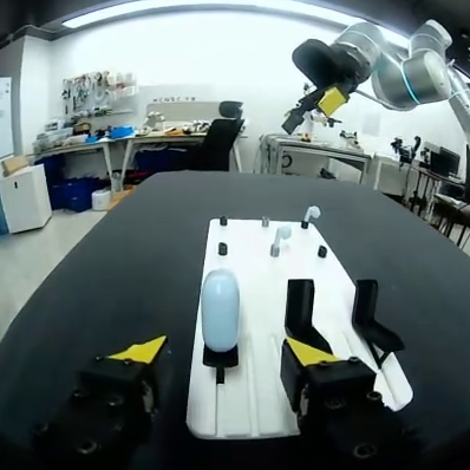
nearer of the pale blue earbud case seen at (221, 309) and the earbuds seen at (282, 234) - the pale blue earbud case
estimated width of the pale blue earbud case seen at (221, 309) - 2.2 centimetres
length (the pale blue earbud case seen at (221, 309)) - 5.1 centimetres
sensor-to-white board seen at (248, 416) distance - 12.4 centimetres
